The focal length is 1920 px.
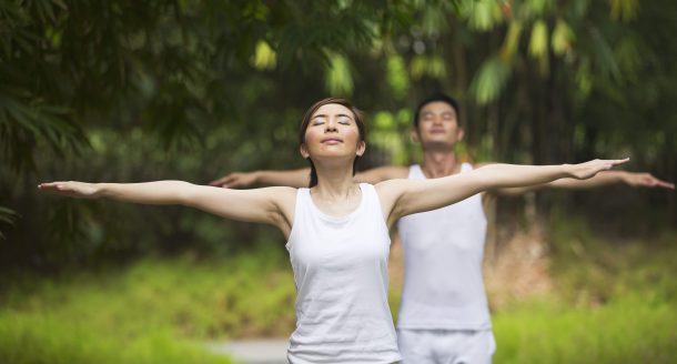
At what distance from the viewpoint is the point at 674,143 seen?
2167 centimetres

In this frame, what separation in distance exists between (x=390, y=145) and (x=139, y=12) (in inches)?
533

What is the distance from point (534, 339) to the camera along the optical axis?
12359 mm

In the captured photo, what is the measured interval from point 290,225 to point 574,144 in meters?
17.4

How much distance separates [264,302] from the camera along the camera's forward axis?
17.3 m

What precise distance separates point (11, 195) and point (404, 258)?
13709 millimetres

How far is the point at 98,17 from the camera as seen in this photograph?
26.8 feet

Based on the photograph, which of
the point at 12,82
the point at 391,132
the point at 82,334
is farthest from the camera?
the point at 391,132

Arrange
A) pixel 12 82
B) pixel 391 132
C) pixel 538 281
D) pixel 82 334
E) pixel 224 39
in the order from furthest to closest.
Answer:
pixel 391 132, pixel 538 281, pixel 82 334, pixel 224 39, pixel 12 82

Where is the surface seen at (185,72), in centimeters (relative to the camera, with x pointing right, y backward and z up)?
(-78, -984, 56)

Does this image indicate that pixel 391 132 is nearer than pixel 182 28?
No

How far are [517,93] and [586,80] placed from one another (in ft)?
3.53

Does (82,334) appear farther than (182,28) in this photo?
Yes

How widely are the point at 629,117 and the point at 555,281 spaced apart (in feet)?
13.2

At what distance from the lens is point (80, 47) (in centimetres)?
905

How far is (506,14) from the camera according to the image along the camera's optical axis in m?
15.1

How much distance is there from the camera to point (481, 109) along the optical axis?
19641mm

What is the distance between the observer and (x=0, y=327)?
1090 cm

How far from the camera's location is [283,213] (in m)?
5.41

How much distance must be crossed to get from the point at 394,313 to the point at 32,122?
7580 mm

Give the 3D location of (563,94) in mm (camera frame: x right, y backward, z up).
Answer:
(2326, -19922, 902)

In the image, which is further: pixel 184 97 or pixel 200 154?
pixel 200 154

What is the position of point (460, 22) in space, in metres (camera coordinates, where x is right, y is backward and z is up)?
(1.11, -17.53, 1.45)
